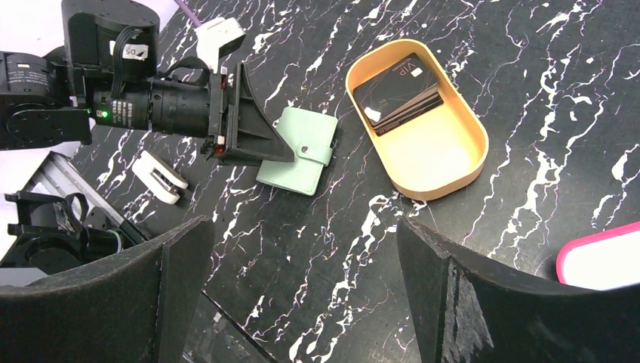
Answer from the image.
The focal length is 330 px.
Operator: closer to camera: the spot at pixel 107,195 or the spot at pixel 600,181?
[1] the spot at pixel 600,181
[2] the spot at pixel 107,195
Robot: [1] the spot at pixel 600,181
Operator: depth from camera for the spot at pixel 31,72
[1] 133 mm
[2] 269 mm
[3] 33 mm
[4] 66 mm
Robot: [2] 269 mm
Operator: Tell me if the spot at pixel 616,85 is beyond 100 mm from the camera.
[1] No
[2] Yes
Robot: [2] Yes
